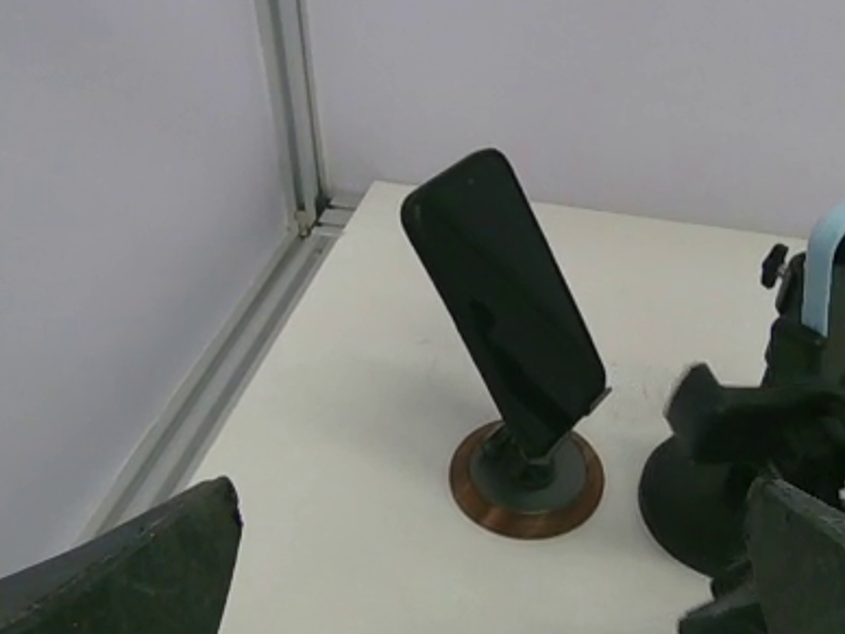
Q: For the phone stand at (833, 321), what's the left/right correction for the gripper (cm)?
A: right 13.1 centimeters
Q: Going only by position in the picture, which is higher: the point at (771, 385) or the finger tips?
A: the point at (771, 385)
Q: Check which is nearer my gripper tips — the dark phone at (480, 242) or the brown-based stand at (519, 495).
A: the dark phone
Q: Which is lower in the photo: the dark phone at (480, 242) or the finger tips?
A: the finger tips
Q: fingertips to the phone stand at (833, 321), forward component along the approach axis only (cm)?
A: 15.4 centimeters
